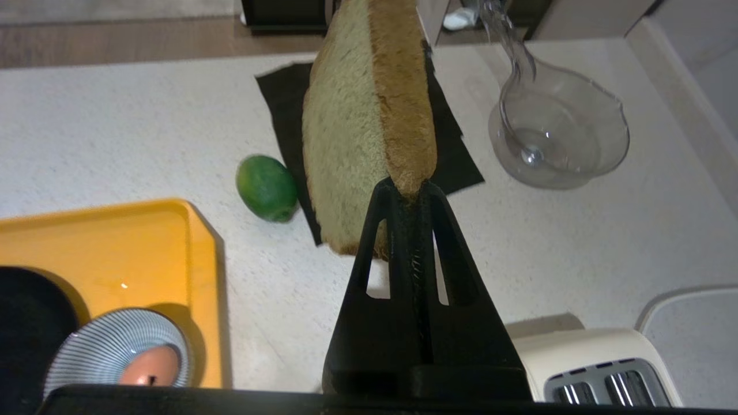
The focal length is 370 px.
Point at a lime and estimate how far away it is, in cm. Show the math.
Position in the image: (266, 187)
Edges: (241, 161), (293, 214)
Size in the image = sqrt((293 - 241)**2 + (214 - 161)**2) = 74 px
Real size ~ 8.7 cm
Depth = focal length * real size / size in the image = 370 * 8.7 / 74 = 43.5 cm
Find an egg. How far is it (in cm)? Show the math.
Position in the image: (151, 366)
Edges: (128, 366), (179, 366)
Size in the image = 179 - 128 = 51 px
Real size ~ 4.6 cm
Depth = focal length * real size / size in the image = 370 * 4.6 / 51 = 33.4 cm
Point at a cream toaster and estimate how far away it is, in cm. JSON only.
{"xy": [600, 369], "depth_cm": 27.5}
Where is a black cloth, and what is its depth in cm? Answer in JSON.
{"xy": [449, 155], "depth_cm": 54.1}
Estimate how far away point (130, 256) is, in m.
0.435
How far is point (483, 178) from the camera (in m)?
0.530
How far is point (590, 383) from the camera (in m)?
0.270
